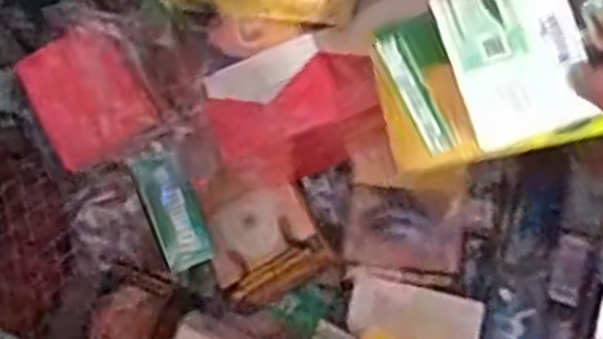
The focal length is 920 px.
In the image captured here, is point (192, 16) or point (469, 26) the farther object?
point (192, 16)

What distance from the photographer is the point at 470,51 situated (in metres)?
0.308

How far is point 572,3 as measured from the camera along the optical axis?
298 millimetres

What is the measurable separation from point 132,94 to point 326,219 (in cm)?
11.3

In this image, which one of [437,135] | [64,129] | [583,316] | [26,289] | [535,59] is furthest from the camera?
[26,289]

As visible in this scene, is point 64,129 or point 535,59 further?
point 64,129

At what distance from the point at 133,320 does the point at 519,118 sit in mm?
242

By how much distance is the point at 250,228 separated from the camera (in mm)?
442

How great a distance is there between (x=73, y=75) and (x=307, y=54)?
4.13 inches

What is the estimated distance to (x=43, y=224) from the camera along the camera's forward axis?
52.5 cm

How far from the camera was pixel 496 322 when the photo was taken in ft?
1.331

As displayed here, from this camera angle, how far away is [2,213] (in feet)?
1.719

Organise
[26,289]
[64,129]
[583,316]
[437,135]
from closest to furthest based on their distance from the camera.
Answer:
[437,135] < [64,129] < [583,316] < [26,289]

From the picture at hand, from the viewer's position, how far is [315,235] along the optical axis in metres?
0.435

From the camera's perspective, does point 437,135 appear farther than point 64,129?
No

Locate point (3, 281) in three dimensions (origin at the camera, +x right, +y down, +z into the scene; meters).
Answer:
(-0.166, 0.062, 0.515)

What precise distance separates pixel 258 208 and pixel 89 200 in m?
0.121

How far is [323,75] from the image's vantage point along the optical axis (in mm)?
460

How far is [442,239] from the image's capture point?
1.414ft

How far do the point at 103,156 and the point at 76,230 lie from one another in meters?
0.132

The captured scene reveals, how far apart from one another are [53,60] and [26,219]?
14.2cm

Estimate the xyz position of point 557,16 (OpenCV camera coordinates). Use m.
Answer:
(0.083, -0.050, 0.300)

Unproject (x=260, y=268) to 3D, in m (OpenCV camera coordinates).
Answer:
(-0.019, 0.046, 0.433)
